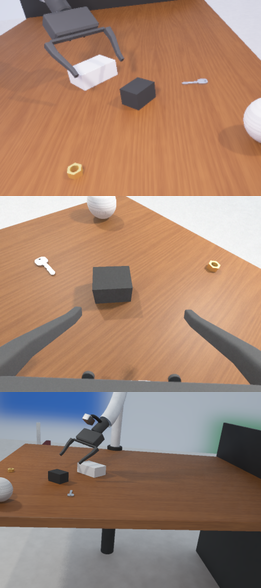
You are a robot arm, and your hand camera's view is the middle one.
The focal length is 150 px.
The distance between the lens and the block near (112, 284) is 204 millimetres.
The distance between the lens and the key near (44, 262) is 261 millimetres.
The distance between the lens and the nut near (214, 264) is 288 millimetres.
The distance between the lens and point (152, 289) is 248 millimetres.
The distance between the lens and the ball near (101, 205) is 317 millimetres.
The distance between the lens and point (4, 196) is 1836 millimetres.
